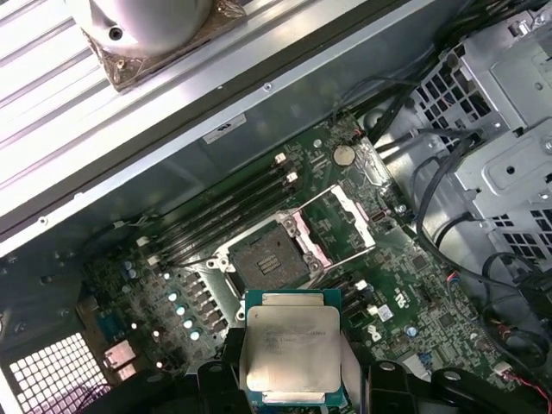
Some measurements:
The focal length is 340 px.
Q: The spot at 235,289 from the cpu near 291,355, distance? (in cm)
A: 17.0
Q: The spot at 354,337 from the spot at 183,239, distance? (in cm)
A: 21.5
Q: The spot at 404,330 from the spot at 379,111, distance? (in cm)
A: 21.4
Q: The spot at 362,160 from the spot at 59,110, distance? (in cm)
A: 32.1
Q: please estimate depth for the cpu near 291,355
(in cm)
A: 15.5
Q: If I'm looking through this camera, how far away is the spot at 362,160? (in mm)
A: 327
